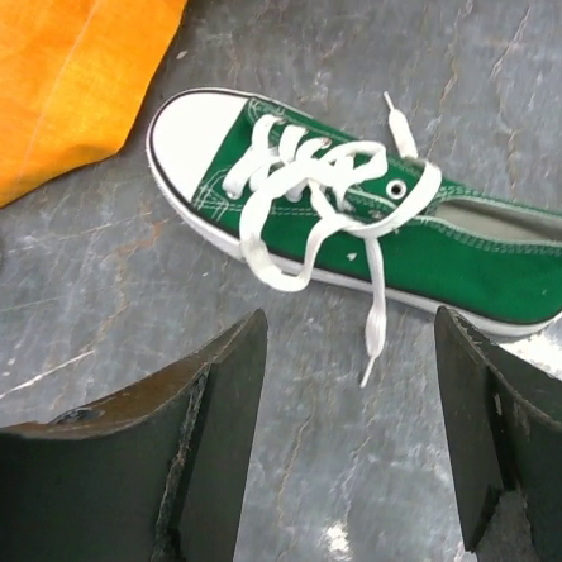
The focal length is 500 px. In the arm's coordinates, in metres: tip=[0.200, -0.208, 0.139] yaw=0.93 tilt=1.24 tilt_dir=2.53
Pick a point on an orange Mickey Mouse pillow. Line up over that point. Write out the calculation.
Orange Mickey Mouse pillow: at (44, 56)
Spot straight below the gripper: (374, 378)
Offset right in the image ≈ -0.184 m
Offset up in the image ≈ 0.175 m
Image right, in the arm's axes = (cos(yaw), sin(yaw)) = (cos(0.93), sin(0.93)) = (0.598, 0.802)
Image up, in the arm's axes = (-sin(yaw), cos(yaw)) = (-0.802, 0.598)
Move = offset right × image right + offset up × image up = -0.184 × (0.598, 0.802) + 0.175 × (-0.802, 0.598) = (-0.250, -0.043) m
Target = tip + move = (0.200, -0.208) + (-0.250, -0.043) = (-0.050, -0.251) m
Distance to move = √((-0.250)² + (-0.043)²) = 0.254 m
Already lined up (within 0.02 m)? 0.254 ≥ 0.02, so no
